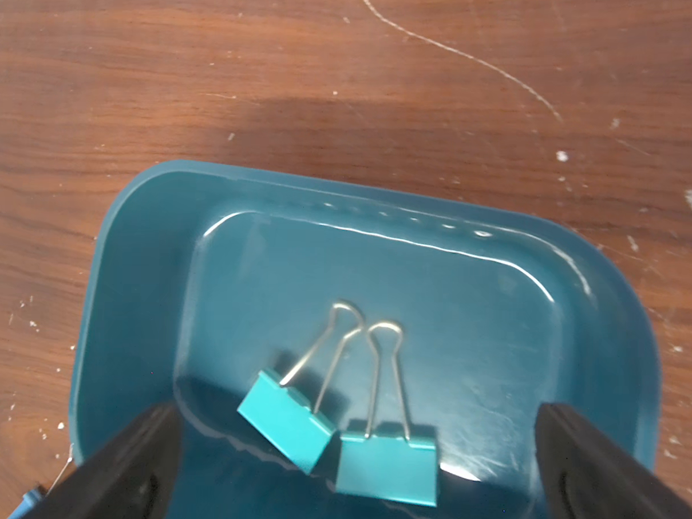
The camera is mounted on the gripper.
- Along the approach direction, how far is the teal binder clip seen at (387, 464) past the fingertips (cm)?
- About 6.1 cm along the axis.
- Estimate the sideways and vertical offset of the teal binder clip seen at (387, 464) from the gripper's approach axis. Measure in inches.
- It's 0.9 in right and 4.4 in down in the gripper's frame.
